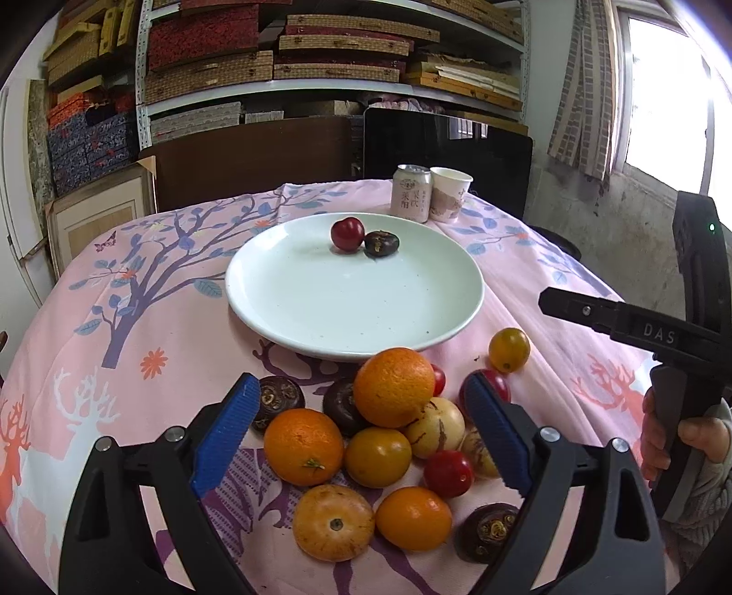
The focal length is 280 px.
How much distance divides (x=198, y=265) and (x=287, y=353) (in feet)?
0.641

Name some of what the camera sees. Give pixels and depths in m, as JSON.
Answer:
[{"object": "paper cup", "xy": [449, 195], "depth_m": 0.419}, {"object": "white plate", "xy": [293, 293], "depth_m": 0.274}, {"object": "dark purple fruit", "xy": [381, 243], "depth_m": 0.325}, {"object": "drink can", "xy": [412, 193], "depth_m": 0.409}, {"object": "red fruit", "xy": [347, 234], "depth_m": 0.332}]

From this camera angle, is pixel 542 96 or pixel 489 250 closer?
pixel 489 250

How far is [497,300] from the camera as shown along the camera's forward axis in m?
0.291

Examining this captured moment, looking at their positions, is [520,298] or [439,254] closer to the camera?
[520,298]

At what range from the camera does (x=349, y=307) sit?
26.3cm

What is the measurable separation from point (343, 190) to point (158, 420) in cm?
52.2

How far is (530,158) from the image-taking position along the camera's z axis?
3.931 feet

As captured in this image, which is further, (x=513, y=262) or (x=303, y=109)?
(x=303, y=109)

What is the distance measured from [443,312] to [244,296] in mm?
185

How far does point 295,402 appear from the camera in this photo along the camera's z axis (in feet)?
0.549

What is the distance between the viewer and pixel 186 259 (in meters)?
0.323

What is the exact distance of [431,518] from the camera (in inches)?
4.10

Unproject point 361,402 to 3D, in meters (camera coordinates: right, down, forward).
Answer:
(0.000, 0.053, 0.141)

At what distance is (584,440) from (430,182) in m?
0.401

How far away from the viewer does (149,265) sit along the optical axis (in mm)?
313

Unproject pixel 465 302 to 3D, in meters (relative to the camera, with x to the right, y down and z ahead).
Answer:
(0.097, 0.001, 0.249)

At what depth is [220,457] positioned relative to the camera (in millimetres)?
70
